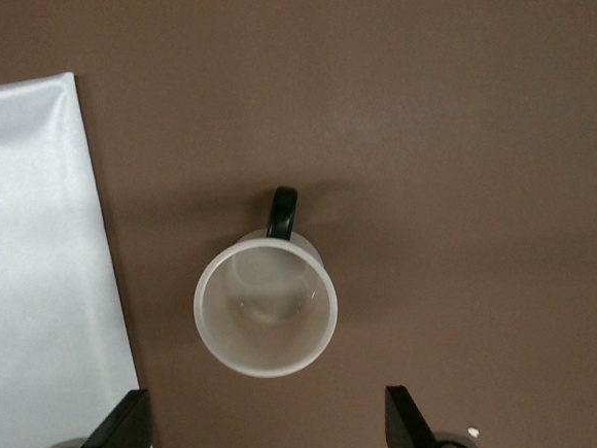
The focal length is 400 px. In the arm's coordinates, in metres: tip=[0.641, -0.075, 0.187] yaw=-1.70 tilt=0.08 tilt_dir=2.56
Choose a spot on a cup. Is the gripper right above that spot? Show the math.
Cup: pixel (265, 294)
Going straight down, the gripper lands at: (289, 277)
Error right in the image: about -0.021 m
Error up in the image: about -0.016 m
Image right, in the arm's axes = (cos(yaw), sin(yaw)) = (cos(-1.70), sin(-1.70)) = (-0.129, -0.992)
Image up, in the arm's axes = (-sin(yaw), cos(yaw)) = (0.992, -0.129)
Move = error right * image right + error up * image up = -0.021 * (-0.129, -0.992) + (-0.016) * (0.992, -0.129) = (-0.013, 0.023) m
Target = tip + move = (0.641, -0.075) + (-0.013, 0.023) = (0.628, -0.052) m
Distance to move = sqrt((-0.013)^2 + 0.023^2) = 0.026 m
Lined up (within 0.02 m)? 0.026 >= 0.02, so no
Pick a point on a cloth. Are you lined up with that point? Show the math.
Cloth: pixel (49, 368)
Going straight down, the gripper lands at: (289, 277)
Error right in the image: about -0.224 m
Error up in the image: about -0.088 m
Image right, in the arm's axes = (cos(yaw), sin(yaw)) = (cos(-1.70), sin(-1.70)) = (-0.129, -0.992)
Image up, in the arm's axes = (-sin(yaw), cos(yaw)) = (0.992, -0.129)
Move = error right * image right + error up * image up = -0.224 * (-0.129, -0.992) + (-0.088) * (0.992, -0.129) = (-0.058, 0.234) m
Target = tip + move = (0.641, -0.075) + (-0.058, 0.234) = (0.583, 0.159) m
Distance to move = sqrt((-0.058)^2 + 0.234^2) = 0.241 m
Lined up (within 0.02 m)? 0.241 >= 0.02, so no
